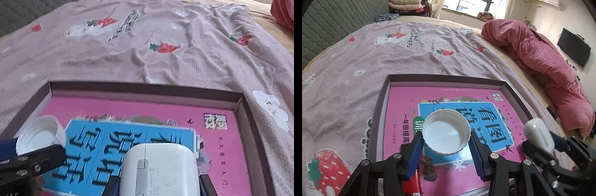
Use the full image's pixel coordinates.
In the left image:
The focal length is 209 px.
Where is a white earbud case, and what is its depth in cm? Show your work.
Position in the image: (158, 192)
Edges: (119, 192), (200, 192)
Size in pixels = 200 - 119 = 81 px
Real size: about 4.2 cm
Depth = focal length * real size / size in pixels = 209 * 4.2 / 81 = 10.8 cm
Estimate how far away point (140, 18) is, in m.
0.605
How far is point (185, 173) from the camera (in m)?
0.108
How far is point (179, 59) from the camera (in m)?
0.413
